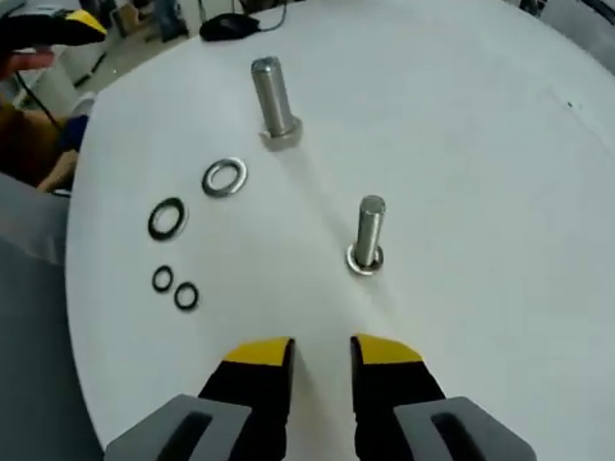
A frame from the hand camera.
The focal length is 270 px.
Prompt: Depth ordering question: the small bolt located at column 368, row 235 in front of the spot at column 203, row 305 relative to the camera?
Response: Yes.

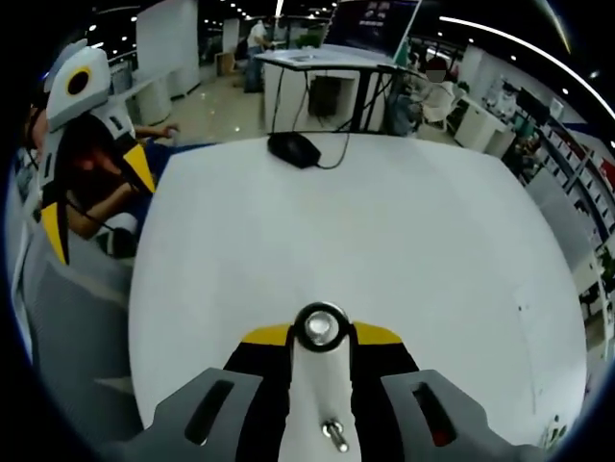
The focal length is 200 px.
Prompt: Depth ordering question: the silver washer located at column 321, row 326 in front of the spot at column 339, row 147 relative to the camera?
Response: Yes.

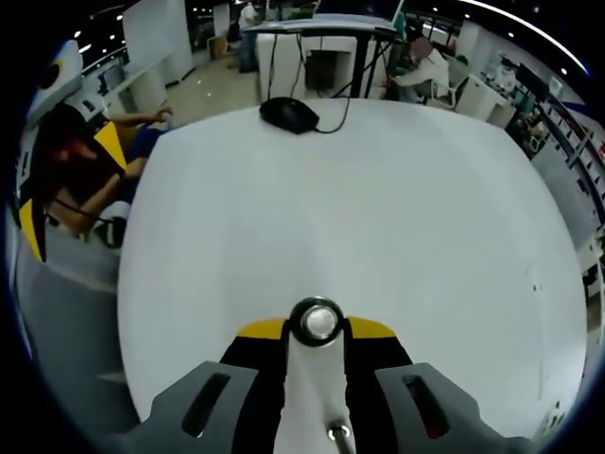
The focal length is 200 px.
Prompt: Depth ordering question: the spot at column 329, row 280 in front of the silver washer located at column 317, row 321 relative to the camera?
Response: No.

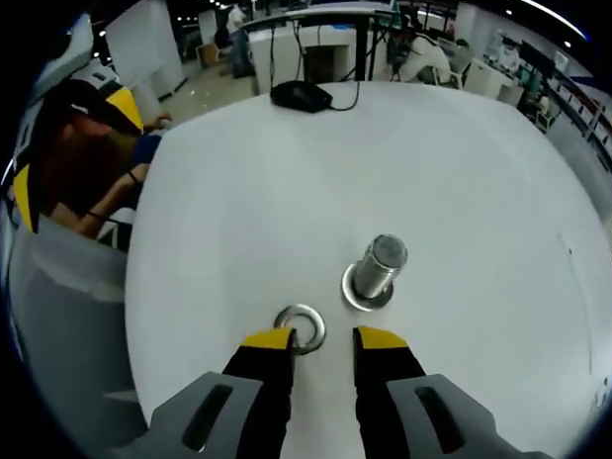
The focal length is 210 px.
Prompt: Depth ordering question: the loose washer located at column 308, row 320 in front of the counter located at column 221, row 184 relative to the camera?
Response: Yes.

